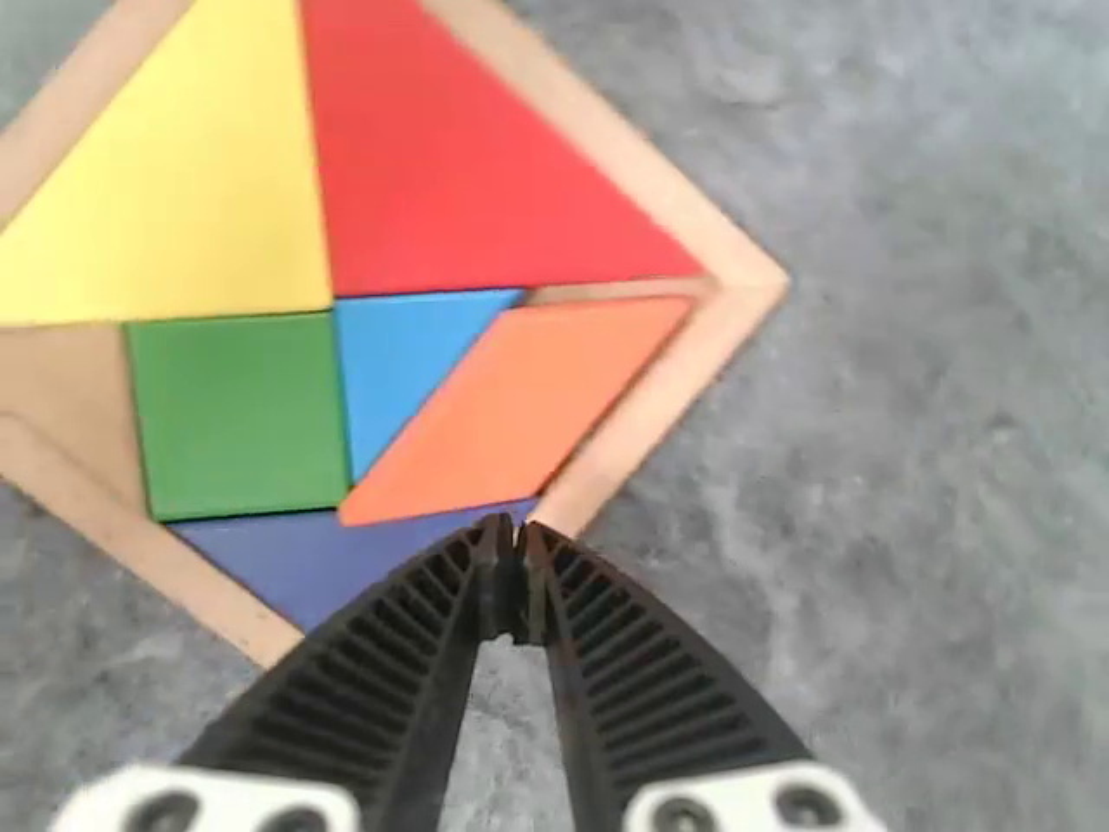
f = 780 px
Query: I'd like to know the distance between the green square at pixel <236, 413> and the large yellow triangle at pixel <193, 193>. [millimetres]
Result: Somewhere around 39 mm.
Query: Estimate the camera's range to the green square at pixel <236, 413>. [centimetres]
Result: Approximately 14.1 cm.
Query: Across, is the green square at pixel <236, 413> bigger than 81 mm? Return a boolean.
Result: False
